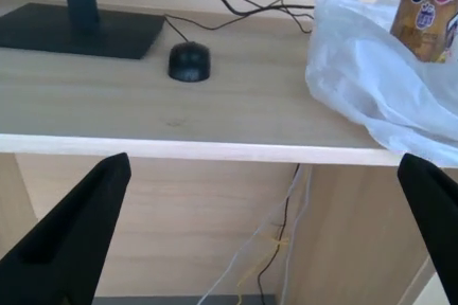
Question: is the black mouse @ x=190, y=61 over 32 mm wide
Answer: Yes.

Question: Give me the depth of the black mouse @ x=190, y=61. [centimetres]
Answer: Somewhere near 41.1 cm.

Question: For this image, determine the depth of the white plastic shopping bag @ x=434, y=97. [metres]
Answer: I'd estimate 0.273 m.

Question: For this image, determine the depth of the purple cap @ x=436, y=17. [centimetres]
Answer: 30.7 cm.

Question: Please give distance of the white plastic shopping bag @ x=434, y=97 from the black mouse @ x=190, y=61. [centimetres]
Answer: About 26.3 cm, straight-line.

